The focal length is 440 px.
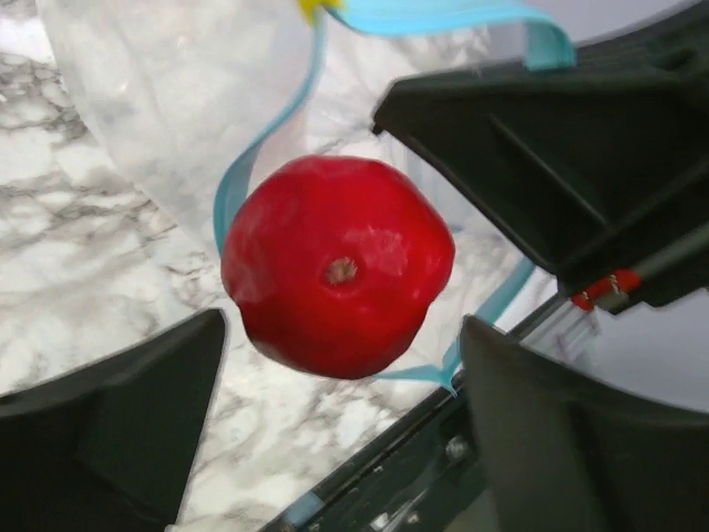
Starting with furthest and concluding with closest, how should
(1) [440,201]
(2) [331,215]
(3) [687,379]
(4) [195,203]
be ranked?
(3) [687,379] > (1) [440,201] > (4) [195,203] > (2) [331,215]

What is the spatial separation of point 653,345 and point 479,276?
1.122 ft

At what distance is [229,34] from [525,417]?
17.61 inches

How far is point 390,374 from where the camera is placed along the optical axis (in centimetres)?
49.0

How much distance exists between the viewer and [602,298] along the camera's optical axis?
0.132m

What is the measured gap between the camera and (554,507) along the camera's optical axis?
0.251ft

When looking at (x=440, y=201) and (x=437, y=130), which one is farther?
(x=440, y=201)

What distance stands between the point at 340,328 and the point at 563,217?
0.079 meters

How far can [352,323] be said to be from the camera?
0.396 ft

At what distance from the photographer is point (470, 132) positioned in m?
0.133

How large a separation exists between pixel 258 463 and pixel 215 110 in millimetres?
326

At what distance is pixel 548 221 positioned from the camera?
0.458 ft

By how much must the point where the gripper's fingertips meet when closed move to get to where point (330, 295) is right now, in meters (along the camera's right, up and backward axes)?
(-0.001, 0.012, 0.031)

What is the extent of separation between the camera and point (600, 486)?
6.2cm

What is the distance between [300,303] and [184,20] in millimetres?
389

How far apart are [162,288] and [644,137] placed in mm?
343

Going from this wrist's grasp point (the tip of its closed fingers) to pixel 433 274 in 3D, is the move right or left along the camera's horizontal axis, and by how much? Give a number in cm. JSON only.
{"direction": "right", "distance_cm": 2.9}

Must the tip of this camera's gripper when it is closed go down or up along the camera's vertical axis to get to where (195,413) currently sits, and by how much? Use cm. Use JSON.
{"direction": "down", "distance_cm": 2.2}

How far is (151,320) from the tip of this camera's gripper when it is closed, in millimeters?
258

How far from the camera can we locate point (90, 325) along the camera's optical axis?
324 mm

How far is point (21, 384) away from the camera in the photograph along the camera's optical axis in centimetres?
29.7

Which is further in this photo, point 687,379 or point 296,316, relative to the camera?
point 687,379

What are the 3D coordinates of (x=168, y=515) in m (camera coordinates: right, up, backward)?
(-0.047, -0.061, -0.107)

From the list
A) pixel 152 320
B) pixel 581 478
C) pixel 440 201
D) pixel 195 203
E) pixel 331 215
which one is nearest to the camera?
pixel 581 478

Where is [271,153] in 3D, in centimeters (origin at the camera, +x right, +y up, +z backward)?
(-8.5, 11.7, -43.1)

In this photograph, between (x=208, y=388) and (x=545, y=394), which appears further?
(x=208, y=388)

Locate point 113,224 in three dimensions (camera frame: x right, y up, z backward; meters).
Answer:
(-0.193, 0.037, -0.341)
